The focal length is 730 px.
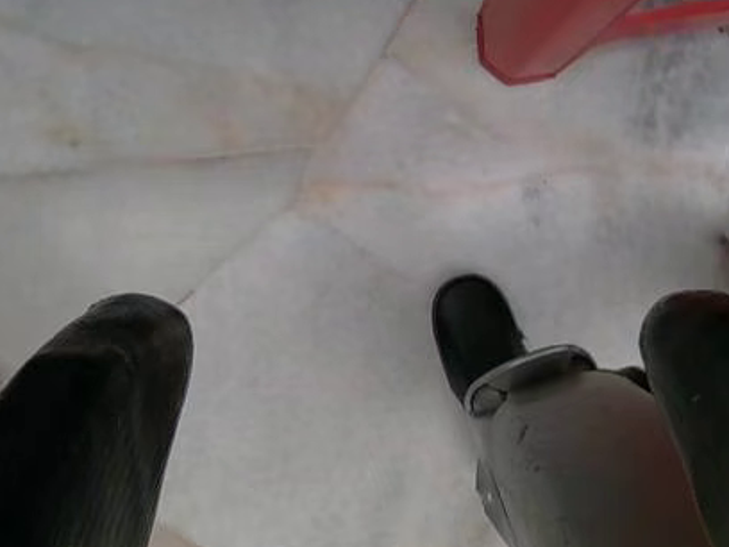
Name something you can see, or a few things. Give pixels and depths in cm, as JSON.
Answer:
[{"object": "pale marble floor", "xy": [156, 38], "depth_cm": 63.5}]

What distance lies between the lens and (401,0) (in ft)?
2.033

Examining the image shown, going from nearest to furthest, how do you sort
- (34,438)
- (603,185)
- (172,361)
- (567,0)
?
(34,438) < (172,361) < (567,0) < (603,185)

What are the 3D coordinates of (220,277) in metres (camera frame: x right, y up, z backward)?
(-0.127, -0.004, -0.649)

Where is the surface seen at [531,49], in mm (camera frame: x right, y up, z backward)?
(120, 161, -525)

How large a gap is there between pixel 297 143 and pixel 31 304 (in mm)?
282

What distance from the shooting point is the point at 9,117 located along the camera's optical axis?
648mm

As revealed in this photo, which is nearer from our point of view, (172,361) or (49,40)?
(172,361)

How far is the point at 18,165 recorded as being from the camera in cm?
65.1

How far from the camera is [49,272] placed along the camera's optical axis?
65.8 centimetres

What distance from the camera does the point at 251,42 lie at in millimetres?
631

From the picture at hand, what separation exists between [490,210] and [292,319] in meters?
0.198

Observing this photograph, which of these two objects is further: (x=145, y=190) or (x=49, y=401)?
(x=145, y=190)

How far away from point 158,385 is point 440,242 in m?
0.560

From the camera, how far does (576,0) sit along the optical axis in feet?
1.382

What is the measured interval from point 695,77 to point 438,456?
1.292 ft

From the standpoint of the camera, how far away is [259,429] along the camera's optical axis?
2.149 ft

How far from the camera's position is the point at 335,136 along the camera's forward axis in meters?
0.633
